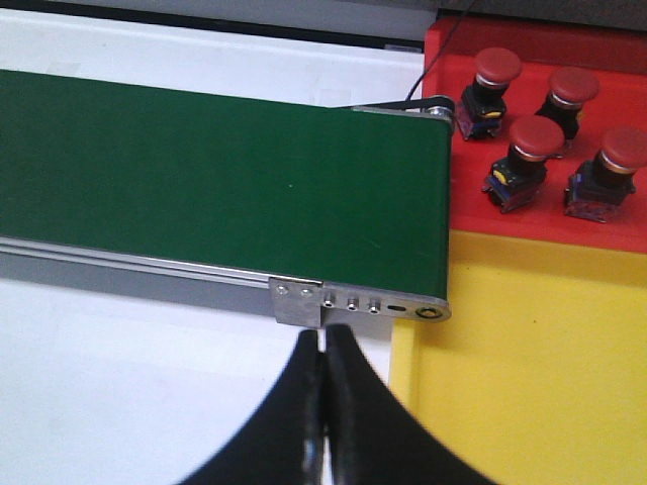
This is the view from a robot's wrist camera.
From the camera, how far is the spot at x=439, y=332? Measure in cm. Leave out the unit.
35.9
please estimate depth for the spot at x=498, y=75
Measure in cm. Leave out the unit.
39.4
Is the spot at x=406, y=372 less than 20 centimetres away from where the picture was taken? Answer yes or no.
no
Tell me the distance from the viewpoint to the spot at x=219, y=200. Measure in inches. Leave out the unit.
13.3
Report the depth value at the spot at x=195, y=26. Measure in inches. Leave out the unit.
21.7
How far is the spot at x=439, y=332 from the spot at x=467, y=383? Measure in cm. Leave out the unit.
3.8
